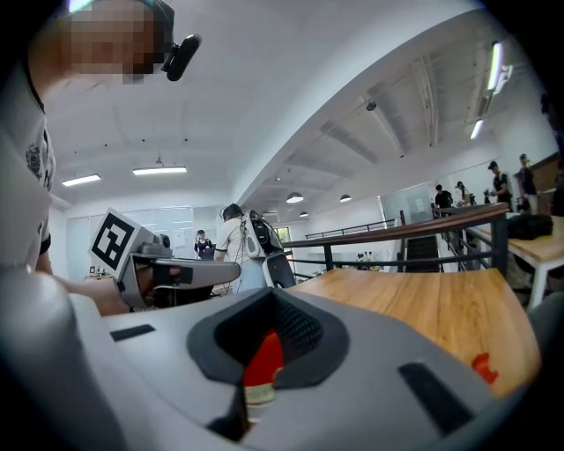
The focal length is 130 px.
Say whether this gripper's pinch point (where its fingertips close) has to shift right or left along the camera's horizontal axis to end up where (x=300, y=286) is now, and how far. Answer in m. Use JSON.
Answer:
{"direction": "right", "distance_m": 0.155}

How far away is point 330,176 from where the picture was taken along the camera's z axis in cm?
502.1

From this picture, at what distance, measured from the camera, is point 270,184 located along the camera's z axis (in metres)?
4.61

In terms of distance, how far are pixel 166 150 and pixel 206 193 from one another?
1.62 m

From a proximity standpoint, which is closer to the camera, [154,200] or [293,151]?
[293,151]

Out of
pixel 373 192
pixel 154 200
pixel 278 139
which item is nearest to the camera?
pixel 278 139

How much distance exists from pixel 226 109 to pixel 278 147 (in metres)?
1.53

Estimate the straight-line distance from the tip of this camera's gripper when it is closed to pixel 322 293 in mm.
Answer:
616

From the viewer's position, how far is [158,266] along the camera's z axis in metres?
0.12

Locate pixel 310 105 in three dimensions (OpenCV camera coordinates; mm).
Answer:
(342, -1164, 1006)

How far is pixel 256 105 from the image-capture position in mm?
1772

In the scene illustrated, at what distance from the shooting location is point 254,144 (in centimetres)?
205.0

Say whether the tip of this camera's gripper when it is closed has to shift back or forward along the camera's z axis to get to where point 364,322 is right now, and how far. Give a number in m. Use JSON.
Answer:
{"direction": "back", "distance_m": 0.057}

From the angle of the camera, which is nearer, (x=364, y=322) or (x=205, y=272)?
(x=364, y=322)

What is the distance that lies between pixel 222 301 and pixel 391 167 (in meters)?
6.21

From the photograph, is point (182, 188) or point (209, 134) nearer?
point (209, 134)

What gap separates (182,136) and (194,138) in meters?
0.25

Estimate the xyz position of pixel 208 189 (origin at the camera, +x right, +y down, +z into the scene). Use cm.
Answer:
(-201.5, -107.7, 370.7)

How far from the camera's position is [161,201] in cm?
302.5

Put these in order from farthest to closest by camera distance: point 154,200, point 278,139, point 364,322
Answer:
1. point 154,200
2. point 278,139
3. point 364,322

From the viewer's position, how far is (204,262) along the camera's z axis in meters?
0.14

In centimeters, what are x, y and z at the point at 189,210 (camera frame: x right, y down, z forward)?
(-246.7, -41.6, 342.2)

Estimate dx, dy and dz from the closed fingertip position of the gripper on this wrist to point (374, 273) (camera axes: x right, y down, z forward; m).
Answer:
(0.589, 0.228, 0.539)

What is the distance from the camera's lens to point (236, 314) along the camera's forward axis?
0.221ft

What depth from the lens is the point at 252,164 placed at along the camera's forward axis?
7.228 ft

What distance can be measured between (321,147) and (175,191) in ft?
14.42

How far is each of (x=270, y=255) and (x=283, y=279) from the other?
21.0 cm
